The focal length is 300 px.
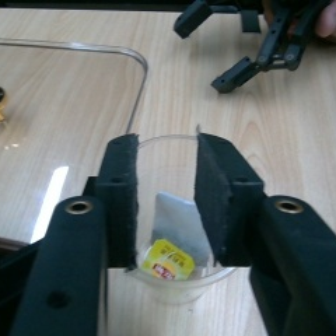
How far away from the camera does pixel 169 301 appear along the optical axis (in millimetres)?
193

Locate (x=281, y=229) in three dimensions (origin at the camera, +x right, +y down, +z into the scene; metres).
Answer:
(0.026, 0.014, 0.070)

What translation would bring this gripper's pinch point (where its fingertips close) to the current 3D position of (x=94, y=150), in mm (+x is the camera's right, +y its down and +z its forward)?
(-67, -18, 153)

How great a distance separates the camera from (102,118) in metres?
0.29

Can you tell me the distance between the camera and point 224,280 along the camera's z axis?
0.659 feet

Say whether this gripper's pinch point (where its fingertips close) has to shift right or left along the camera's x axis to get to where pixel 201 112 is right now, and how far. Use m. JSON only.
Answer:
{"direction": "right", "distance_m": 0.028}

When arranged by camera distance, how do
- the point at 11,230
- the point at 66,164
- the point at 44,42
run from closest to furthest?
the point at 11,230 < the point at 66,164 < the point at 44,42

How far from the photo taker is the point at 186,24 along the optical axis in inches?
12.18

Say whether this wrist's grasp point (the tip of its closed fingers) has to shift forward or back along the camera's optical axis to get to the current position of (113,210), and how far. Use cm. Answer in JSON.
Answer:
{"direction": "back", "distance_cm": 2.9}

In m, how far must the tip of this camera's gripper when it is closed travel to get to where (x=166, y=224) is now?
0.08

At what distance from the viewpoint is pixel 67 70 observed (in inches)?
12.84

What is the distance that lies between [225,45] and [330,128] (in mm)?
147

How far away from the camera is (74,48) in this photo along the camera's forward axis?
352 millimetres

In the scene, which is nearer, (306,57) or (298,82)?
(298,82)

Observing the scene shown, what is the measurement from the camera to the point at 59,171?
9.95 inches

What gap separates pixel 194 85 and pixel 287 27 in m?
0.10

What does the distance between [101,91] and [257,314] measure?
0.785 feet

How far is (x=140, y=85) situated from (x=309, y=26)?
0.16 m

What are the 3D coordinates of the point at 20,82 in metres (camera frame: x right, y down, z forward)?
(-0.160, -0.093, 0.318)

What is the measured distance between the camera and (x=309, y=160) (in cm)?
25.8

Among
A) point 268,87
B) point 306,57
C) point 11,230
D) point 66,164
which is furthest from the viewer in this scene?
point 306,57

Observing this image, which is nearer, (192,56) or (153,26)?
(192,56)

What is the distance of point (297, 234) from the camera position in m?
0.07

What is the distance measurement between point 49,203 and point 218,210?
18.0 centimetres

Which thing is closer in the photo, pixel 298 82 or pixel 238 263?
pixel 238 263

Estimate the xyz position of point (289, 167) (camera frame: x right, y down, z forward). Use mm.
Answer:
(98, -1, 255)

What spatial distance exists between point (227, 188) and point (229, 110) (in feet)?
0.72
